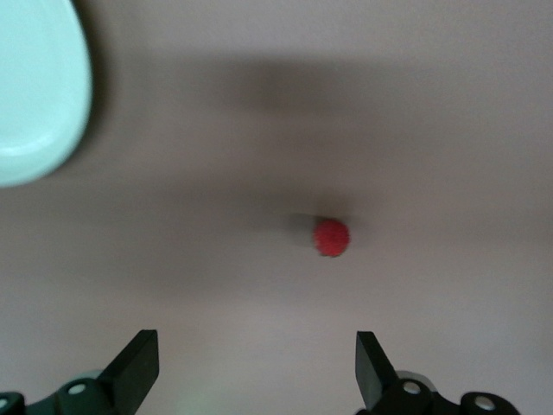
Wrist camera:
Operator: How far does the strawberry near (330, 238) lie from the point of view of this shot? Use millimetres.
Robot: About 278 millimetres
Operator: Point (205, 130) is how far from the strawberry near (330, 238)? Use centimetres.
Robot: About 13.2 centimetres
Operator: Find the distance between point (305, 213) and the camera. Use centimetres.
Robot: About 29.2 centimetres
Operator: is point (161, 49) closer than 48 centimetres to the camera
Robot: Yep
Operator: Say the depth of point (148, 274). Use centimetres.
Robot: About 32.7 centimetres
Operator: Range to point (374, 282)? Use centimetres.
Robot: About 33.2 centimetres
